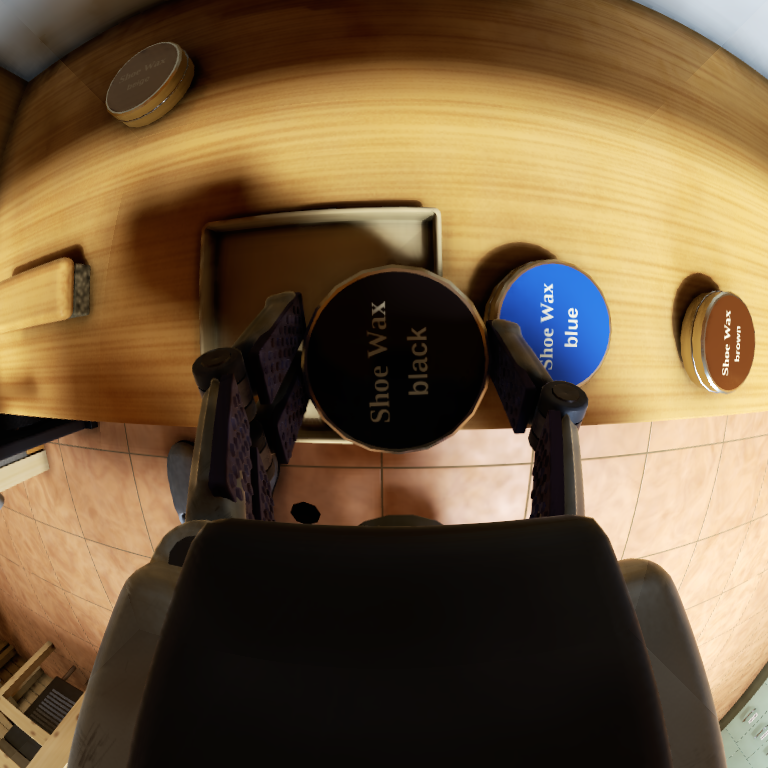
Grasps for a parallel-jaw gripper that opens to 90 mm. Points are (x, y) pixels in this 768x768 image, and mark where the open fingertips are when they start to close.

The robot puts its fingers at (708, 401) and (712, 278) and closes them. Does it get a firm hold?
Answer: Yes

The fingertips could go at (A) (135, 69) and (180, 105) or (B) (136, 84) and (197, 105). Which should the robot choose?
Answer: A

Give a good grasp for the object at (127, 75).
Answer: [[114, 130], [197, 48]]

